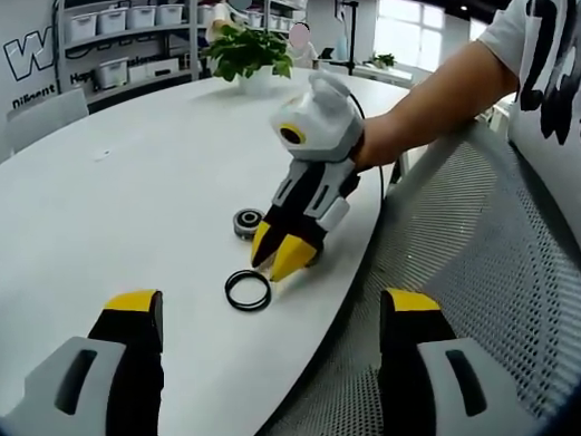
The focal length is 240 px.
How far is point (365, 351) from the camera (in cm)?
16.9
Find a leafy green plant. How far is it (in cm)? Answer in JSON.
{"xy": [242, 50], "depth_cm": 80.3}
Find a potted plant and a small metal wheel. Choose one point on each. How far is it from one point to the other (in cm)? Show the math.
Potted plant: at (386, 59), depth ≈ 352.0 cm
Small metal wheel: at (247, 220), depth ≈ 29.0 cm
Gap across the image ≈ 300.3 cm
Depth gap = 352.0 - 29.0 = 323.0 cm
Distance = √(gap across the image² + depth gap²) = √(300.3² + 323.0²) = 441.0 cm
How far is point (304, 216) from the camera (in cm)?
22.0
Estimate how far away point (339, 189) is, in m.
0.22
